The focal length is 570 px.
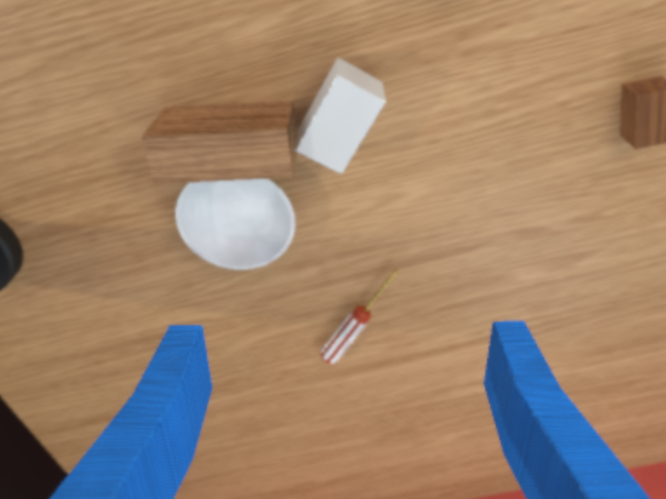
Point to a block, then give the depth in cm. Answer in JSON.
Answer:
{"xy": [221, 143], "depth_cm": 41.1}

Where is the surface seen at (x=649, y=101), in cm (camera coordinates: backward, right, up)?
(-41.8, 24.1, 11.2)

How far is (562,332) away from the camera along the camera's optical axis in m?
0.585

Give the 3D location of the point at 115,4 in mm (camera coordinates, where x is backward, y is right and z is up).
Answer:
(-418, -157, 178)

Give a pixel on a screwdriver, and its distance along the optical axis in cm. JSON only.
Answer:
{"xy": [352, 327], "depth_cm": 56.1}

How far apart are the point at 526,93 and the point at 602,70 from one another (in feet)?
0.200

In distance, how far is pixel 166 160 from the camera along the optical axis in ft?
1.376

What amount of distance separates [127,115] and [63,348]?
0.894ft

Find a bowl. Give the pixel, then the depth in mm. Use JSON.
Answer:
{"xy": [235, 221], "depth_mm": 513}

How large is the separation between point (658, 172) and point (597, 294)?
0.136 metres

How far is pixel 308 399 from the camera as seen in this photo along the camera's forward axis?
0.642m

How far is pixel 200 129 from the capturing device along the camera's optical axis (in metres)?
0.413

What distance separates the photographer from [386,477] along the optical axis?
0.717m

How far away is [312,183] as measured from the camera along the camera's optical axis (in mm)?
495

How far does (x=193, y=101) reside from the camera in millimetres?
457

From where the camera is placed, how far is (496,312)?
0.571 m

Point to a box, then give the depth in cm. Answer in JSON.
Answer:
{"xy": [339, 115], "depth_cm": 41.1}

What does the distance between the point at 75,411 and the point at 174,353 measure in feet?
1.920
